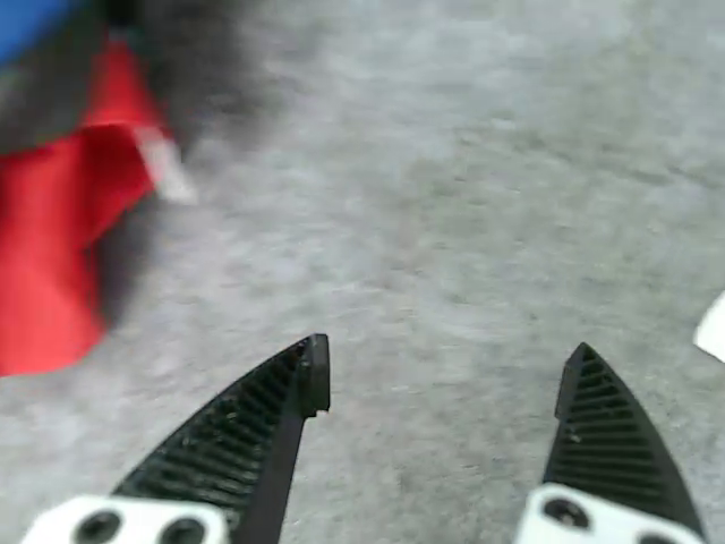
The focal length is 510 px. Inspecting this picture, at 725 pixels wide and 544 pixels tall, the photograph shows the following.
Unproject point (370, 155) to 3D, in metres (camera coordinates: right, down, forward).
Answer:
(0.006, -0.032, 0.149)

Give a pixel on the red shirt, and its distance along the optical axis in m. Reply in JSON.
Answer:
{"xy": [57, 251], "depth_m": 0.123}

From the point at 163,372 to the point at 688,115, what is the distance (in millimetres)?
175

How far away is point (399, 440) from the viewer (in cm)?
18.0

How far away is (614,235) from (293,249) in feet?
0.32

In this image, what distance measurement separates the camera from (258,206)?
0.15 meters

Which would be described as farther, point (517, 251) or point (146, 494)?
point (517, 251)

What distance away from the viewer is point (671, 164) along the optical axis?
0.15 metres

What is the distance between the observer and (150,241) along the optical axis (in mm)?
154

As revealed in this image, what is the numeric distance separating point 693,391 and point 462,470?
84 millimetres

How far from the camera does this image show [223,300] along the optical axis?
160mm

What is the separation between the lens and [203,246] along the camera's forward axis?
0.507 feet

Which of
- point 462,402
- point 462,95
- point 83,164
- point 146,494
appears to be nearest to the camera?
point 146,494

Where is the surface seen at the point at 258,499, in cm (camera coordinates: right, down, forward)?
(-1.5, 3.7, 8.3)

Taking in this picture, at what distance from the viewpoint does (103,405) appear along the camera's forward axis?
0.17m

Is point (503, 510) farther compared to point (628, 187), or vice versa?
point (503, 510)

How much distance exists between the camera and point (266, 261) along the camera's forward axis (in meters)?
0.16

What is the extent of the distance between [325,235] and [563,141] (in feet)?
0.24
